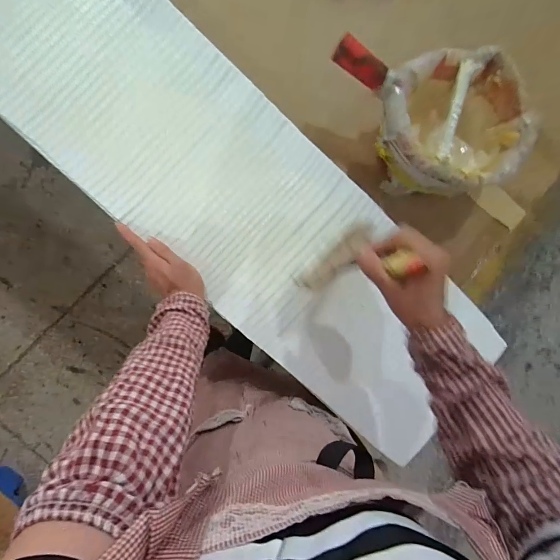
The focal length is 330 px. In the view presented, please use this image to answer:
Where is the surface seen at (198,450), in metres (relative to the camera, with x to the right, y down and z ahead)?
(-0.112, 0.234, 0.454)

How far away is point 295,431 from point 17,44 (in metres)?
0.69

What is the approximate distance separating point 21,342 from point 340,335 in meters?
1.25

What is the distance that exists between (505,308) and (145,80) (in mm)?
1578

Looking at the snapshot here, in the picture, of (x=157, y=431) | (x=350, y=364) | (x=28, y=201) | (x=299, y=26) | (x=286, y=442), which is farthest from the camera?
(x=28, y=201)

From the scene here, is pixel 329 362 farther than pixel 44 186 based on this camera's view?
No

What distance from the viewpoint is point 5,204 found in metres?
1.18

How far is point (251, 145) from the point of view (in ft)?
1.69

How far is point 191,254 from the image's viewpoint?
503 millimetres

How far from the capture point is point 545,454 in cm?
30.7

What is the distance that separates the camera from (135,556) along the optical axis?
6.96 inches

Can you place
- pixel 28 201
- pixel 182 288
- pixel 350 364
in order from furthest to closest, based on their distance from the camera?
pixel 28 201, pixel 350 364, pixel 182 288

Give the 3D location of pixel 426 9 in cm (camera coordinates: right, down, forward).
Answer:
(36.4, -67.2, 82.3)

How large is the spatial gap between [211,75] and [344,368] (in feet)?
1.66

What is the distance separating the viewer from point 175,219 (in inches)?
19.85

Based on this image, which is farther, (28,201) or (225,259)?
(28,201)

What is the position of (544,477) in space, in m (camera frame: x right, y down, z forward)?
(0.239, 0.178, 0.299)

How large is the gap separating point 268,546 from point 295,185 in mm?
443

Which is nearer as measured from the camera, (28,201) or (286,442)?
(286,442)

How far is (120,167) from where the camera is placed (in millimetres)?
499

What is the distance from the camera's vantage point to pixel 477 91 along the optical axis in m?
0.53

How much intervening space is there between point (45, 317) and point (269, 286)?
110.1 centimetres

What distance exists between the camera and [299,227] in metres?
0.52
